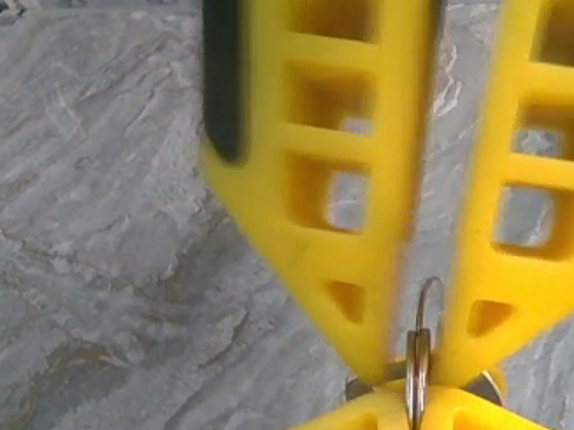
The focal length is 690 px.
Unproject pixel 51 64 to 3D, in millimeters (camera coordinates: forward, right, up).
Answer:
(652, -209, 137)

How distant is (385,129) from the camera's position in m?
0.080

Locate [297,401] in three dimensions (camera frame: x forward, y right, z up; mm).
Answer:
(340, 6, -89)

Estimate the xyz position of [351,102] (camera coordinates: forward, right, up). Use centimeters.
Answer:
(8.8, 0.8, 1.5)

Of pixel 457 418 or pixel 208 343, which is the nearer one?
pixel 457 418

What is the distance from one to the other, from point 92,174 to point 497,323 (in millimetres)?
458

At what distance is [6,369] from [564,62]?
1.228 feet

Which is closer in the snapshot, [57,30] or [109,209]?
[109,209]

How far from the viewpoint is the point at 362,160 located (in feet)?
0.269

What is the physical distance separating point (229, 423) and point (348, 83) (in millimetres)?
283

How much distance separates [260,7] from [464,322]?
4.5 centimetres

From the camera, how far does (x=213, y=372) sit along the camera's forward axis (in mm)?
363

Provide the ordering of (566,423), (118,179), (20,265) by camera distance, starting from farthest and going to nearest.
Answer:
(118,179) > (20,265) > (566,423)

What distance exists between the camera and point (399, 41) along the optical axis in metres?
0.076

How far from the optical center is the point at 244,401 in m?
0.346

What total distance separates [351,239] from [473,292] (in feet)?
0.054

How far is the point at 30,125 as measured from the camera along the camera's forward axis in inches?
22.76

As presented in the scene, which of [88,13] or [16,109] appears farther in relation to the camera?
[88,13]

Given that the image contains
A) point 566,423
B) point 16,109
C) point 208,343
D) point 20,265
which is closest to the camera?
point 566,423

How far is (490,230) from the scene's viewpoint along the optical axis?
0.266ft

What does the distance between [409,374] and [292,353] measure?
279mm

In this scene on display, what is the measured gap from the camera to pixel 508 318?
84mm

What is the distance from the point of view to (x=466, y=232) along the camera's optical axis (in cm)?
8.2
